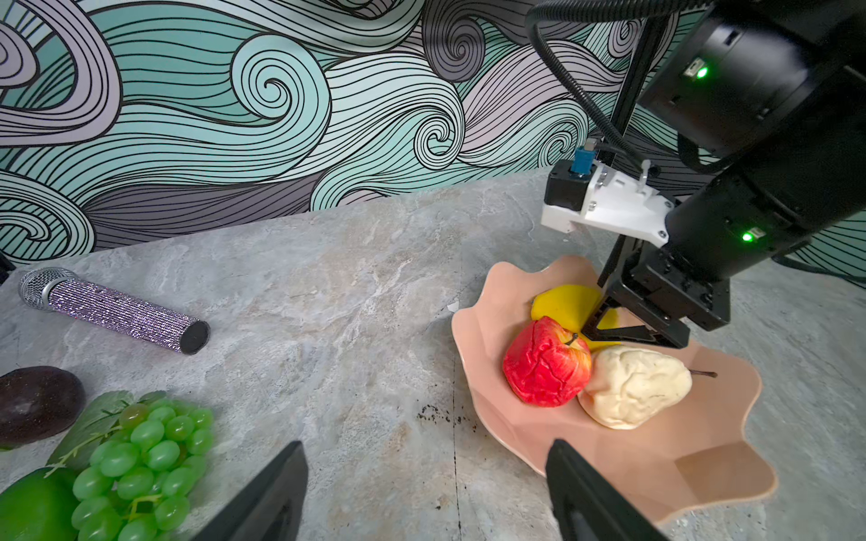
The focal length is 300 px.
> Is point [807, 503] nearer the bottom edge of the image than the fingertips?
Yes.
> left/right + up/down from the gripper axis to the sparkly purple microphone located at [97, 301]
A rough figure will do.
Left 36 cm, down 9 cm.
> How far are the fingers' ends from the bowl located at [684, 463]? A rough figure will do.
Around 25 cm.
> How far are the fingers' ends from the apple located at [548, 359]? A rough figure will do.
Around 19 cm.
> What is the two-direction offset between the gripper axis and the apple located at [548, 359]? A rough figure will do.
Right 11 cm, down 8 cm.
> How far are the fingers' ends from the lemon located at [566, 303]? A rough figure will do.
Around 26 cm.
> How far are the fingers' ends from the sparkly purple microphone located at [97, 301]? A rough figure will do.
Around 44 cm.
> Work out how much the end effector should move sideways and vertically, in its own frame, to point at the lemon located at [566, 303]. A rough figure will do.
Right 15 cm, down 7 cm.
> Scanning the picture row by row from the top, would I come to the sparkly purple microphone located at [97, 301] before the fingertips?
Yes.
